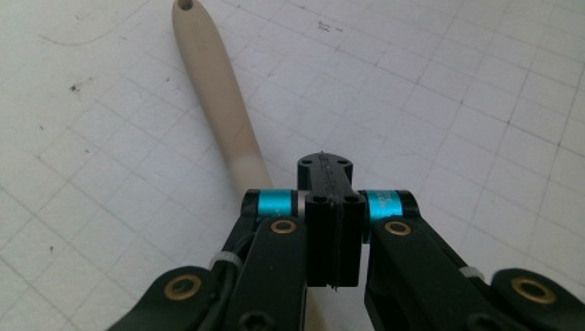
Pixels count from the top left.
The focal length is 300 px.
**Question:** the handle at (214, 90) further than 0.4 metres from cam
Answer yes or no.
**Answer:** no

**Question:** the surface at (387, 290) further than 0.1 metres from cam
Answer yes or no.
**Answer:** no

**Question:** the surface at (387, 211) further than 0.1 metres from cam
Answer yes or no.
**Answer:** no

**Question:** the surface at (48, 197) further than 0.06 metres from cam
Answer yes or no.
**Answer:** yes

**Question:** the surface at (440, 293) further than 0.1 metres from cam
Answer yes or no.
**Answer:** no

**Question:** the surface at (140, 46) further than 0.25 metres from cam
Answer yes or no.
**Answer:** no

